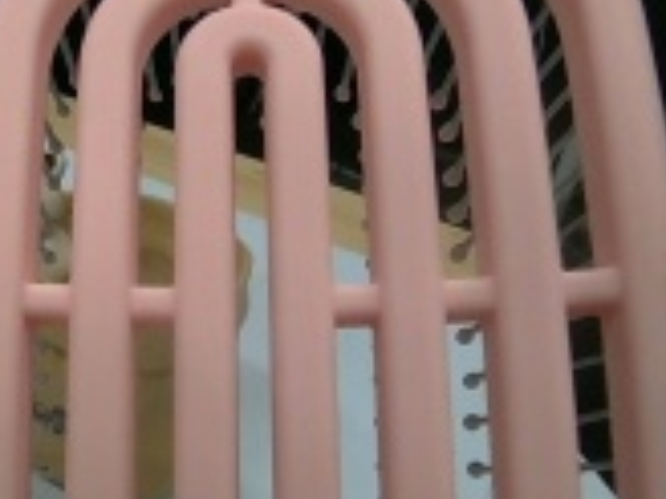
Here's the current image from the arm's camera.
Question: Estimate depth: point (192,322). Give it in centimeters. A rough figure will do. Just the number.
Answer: 7

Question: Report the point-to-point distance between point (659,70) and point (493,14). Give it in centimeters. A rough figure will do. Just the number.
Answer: 166

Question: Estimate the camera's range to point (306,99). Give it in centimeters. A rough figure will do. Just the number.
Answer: 8

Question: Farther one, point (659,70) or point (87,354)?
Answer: point (659,70)

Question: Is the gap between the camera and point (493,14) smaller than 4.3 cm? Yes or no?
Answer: No.

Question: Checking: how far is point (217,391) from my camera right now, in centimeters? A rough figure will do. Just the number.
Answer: 7

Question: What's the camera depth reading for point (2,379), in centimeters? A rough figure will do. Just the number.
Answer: 7

